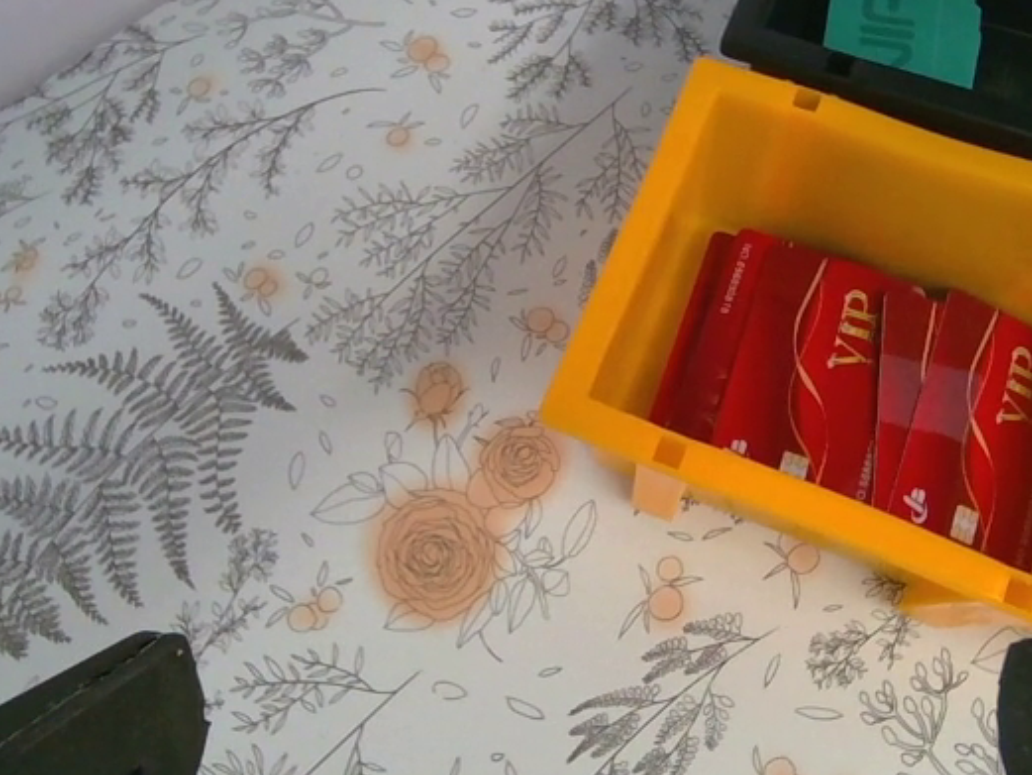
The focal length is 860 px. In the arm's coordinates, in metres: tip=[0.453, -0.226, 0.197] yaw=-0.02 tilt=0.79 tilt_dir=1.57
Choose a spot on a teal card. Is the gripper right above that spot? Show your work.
Teal card: pixel (902, 26)
Going straight down, the gripper lands at: (622, 682)
Gap right in the image ≈ 0.111 m
Gap up in the image ≈ 0.231 m
Image right, in the arm's axes = (cos(yaw), sin(yaw)) = (cos(-0.02), sin(-0.02)) = (1.000, -0.020)
Image up, in the arm's axes = (-sin(yaw), cos(yaw)) = (0.020, 1.000)
Move = gap right × image right + gap up × image up = 0.111 × (1.000, -0.020) + 0.231 × (0.020, 1.000) = (0.116, 0.229) m
Target = tip + move = (0.453, -0.226) + (0.116, 0.229) = (0.569, 0.003) m
Length of the move = √(0.116² + 0.229²) = 0.257 m
Lined up (within 0.02 m)? 0.257 ≥ 0.02, so no
